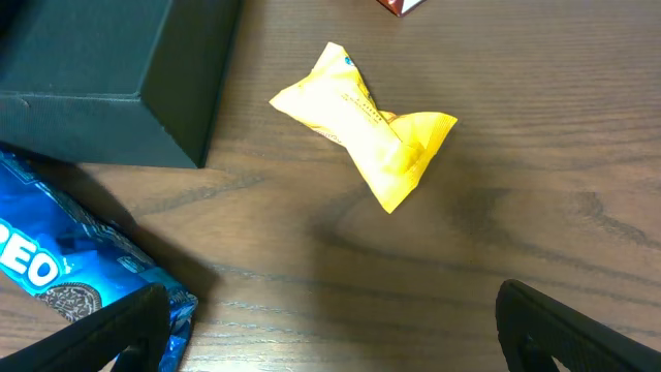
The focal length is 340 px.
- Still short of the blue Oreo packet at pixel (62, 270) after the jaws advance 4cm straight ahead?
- yep
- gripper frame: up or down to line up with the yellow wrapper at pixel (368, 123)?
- up
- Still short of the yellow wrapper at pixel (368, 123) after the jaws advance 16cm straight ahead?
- nope
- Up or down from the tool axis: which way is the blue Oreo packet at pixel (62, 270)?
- down
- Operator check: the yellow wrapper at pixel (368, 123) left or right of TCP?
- right
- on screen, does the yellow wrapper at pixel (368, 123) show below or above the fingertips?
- above
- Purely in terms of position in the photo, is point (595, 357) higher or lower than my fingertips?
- lower
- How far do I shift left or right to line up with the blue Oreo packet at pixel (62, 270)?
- 12.9cm left
